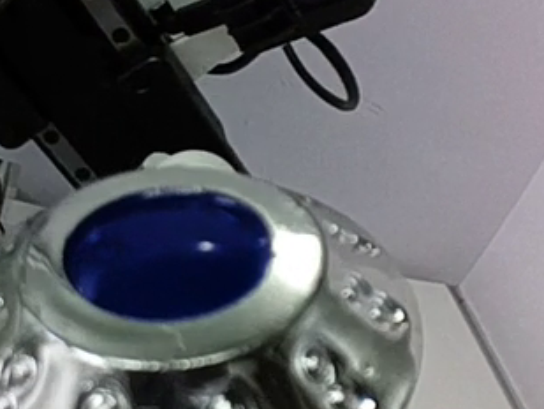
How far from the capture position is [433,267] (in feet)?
3.33

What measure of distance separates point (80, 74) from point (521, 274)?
882 millimetres

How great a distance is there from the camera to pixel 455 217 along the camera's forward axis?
95.8 cm

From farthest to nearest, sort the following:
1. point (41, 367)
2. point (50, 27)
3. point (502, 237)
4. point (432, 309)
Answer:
point (502, 237) > point (432, 309) > point (50, 27) > point (41, 367)

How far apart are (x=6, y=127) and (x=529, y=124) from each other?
2.800ft

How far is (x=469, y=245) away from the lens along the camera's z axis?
1005 mm

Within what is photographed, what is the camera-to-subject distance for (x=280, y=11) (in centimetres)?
18.1

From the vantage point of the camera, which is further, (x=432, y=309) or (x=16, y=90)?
(x=432, y=309)

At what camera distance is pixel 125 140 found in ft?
0.69

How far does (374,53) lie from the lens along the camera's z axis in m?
0.76

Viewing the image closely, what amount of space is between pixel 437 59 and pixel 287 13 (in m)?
0.66

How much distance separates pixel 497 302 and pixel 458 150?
272 mm

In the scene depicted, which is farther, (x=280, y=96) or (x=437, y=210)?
(x=437, y=210)

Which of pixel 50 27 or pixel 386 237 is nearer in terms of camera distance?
pixel 50 27

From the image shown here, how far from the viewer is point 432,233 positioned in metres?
0.97

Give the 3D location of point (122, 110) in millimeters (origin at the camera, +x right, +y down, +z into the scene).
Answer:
(-52, -32, 204)

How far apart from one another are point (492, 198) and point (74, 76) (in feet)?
2.85

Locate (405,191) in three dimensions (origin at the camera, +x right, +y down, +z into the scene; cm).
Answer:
(20.1, -1.8, 90.0)

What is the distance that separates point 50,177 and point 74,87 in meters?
0.61

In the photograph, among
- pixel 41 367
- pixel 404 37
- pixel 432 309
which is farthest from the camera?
pixel 432 309

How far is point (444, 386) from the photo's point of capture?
2.578 ft

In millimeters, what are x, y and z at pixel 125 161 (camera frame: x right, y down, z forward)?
(-53, -15, 216)

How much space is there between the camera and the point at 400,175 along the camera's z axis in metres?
0.88
